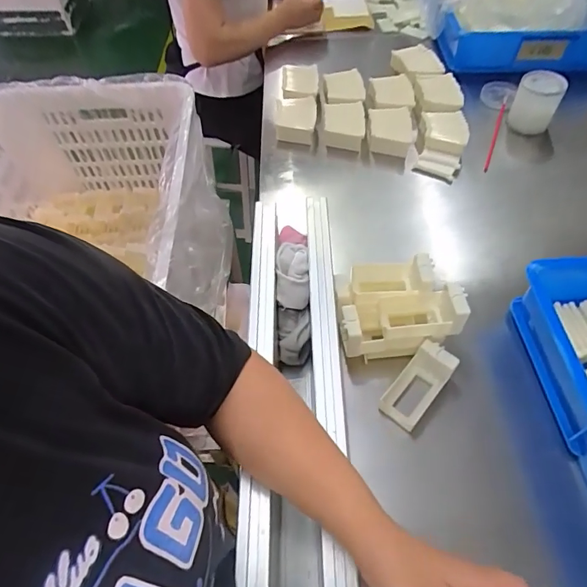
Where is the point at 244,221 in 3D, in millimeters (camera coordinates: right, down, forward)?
(-209, -308, 1869)

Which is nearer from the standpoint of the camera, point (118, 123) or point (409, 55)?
point (118, 123)

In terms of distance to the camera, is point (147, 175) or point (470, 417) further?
point (147, 175)

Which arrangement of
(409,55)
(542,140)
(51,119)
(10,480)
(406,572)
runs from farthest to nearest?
1. (409,55)
2. (542,140)
3. (51,119)
4. (406,572)
5. (10,480)

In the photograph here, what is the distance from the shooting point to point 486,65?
104.3cm

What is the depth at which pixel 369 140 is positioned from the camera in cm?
89.5

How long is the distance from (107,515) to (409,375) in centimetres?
44.6

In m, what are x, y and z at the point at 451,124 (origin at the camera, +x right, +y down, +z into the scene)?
(0.323, -0.345, 0.889)

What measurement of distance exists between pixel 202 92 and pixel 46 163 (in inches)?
23.29

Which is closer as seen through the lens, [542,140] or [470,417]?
[470,417]

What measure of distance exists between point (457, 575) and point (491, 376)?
1.364ft

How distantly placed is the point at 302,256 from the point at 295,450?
0.896ft

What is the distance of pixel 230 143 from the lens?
1.417m

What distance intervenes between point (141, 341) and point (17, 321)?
0.078m

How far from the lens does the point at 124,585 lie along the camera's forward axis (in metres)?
0.219

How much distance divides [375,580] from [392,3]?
1681 millimetres

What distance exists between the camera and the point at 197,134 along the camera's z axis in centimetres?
76.4

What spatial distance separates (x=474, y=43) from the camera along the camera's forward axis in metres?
1.008

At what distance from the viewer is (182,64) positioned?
1365 mm

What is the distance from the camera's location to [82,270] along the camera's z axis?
0.240m

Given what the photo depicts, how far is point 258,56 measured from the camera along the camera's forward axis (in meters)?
1.224

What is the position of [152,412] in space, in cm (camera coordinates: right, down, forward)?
(-9.1, 7.7, 28.0)

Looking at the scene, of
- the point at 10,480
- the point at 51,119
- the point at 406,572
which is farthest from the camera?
the point at 51,119
